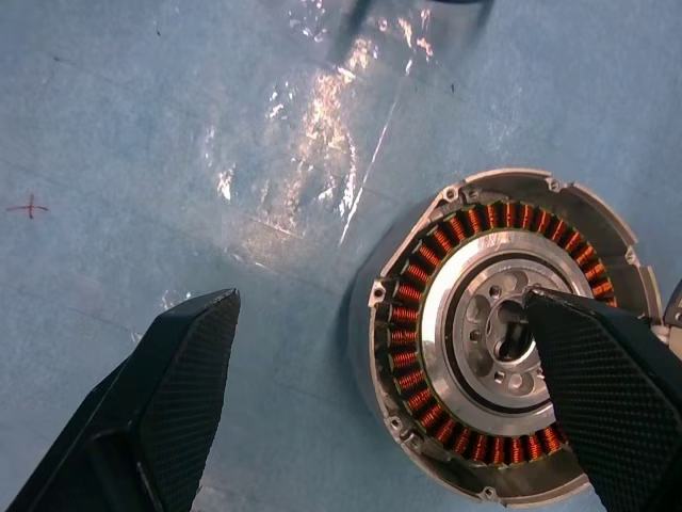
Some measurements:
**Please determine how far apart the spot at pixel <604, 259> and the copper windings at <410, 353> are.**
78 mm

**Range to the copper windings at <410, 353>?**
131 mm

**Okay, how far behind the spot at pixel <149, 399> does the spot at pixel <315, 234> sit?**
84 mm

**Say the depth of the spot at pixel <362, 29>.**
152 mm

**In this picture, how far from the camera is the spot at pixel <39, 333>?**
125 mm

